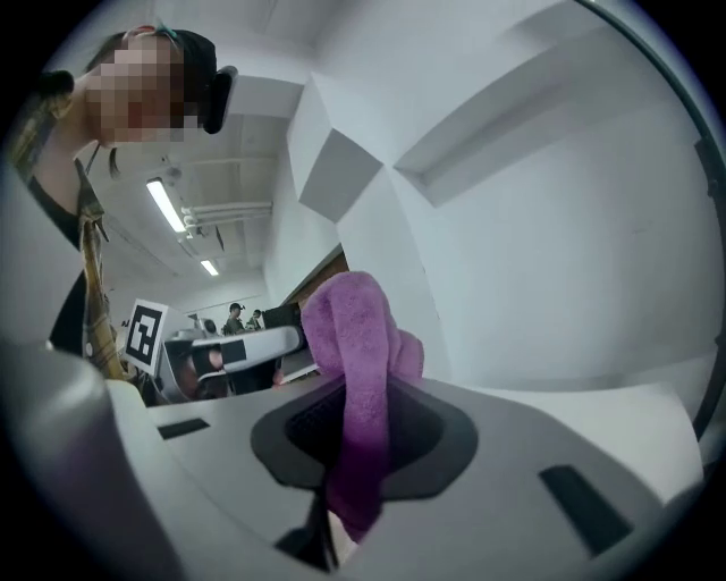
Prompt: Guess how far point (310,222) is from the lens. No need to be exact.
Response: roughly 121 cm

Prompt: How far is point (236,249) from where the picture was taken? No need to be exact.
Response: roughly 340 cm

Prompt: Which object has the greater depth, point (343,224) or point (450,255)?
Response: point (343,224)

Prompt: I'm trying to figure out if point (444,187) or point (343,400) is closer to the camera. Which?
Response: point (343,400)

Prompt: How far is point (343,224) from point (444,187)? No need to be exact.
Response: roughly 45 cm

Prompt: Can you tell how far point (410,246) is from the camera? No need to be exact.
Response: roughly 50 cm

